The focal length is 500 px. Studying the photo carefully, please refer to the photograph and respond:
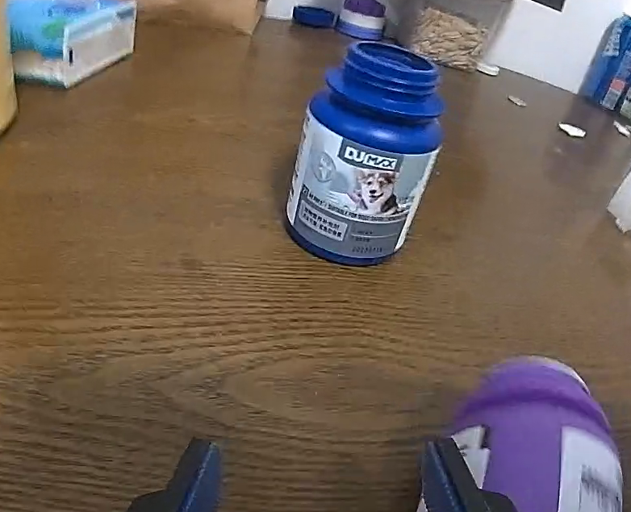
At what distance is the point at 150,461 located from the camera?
0.480 feet

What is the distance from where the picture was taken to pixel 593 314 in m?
0.255

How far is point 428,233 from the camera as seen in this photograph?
0.909 feet

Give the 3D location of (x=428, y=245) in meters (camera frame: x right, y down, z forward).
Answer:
(0.061, -0.006, 0.268)

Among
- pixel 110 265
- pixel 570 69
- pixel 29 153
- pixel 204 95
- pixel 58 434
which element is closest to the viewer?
pixel 58 434

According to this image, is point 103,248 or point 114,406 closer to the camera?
point 114,406

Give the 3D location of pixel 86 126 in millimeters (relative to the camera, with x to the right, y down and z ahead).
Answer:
(-152, -91, 302)

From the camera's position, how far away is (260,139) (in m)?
0.321

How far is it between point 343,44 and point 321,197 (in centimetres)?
39.4

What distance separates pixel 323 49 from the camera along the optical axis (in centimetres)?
51.4

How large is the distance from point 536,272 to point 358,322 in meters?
0.127

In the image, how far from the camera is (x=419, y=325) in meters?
0.220

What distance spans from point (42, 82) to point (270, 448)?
0.349 m

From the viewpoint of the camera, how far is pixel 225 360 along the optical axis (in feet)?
0.605

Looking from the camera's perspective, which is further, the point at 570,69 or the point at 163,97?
the point at 570,69

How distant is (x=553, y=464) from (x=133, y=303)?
6.52 inches

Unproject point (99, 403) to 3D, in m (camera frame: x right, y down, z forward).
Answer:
(-0.077, 0.050, 0.158)

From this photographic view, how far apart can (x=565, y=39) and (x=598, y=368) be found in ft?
2.037

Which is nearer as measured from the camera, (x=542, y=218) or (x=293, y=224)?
(x=293, y=224)

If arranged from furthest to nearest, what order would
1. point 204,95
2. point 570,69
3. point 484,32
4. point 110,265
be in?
point 570,69
point 484,32
point 204,95
point 110,265

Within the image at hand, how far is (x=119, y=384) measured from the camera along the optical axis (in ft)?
0.546

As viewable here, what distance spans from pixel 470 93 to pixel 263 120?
0.276 metres

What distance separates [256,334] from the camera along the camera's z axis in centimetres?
19.7
